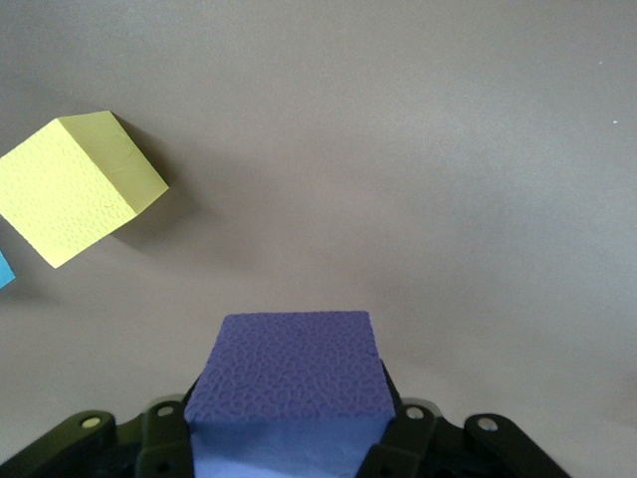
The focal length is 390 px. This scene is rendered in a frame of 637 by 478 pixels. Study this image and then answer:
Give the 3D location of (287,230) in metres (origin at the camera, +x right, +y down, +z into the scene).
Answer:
(-0.025, -0.009, 0.284)

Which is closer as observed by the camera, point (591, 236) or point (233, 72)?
point (233, 72)

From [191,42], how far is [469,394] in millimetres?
364

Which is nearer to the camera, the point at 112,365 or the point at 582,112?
the point at 582,112

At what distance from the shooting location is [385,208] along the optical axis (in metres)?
0.282

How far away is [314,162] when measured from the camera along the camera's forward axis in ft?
0.873

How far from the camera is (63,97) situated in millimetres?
240

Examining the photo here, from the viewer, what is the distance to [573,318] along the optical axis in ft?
1.088

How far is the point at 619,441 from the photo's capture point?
39.8 centimetres

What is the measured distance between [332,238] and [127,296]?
6.47 inches

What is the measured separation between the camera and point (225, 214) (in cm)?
27.6

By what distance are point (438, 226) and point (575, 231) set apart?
111mm

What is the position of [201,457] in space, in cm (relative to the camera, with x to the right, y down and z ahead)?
(-3.4, 6.0, 10.8)

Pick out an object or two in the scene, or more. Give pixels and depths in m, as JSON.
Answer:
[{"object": "yellow cube", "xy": [80, 189], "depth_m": 0.201}, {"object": "held purple cube", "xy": [289, 373], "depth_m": 0.119}]

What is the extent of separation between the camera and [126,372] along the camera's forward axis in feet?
1.062

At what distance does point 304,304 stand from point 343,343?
6.96 inches

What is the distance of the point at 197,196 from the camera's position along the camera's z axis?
0.886 feet

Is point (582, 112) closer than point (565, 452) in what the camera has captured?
Yes
